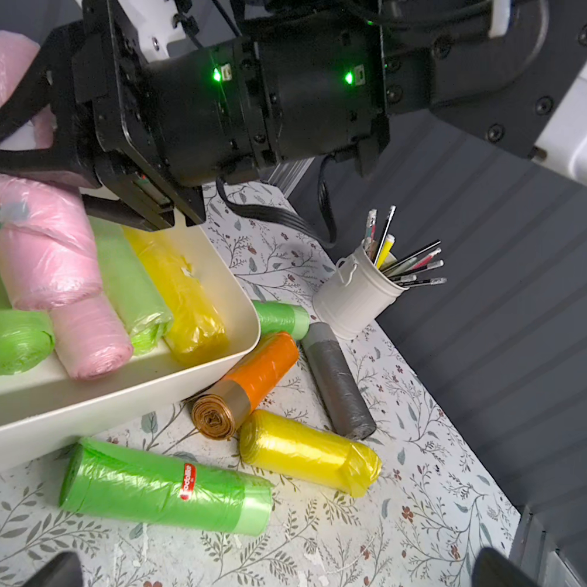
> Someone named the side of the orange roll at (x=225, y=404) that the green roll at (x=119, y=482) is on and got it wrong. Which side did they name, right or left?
right
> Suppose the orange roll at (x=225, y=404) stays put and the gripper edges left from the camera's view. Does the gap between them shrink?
yes
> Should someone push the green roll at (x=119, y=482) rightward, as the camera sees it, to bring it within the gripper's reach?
yes
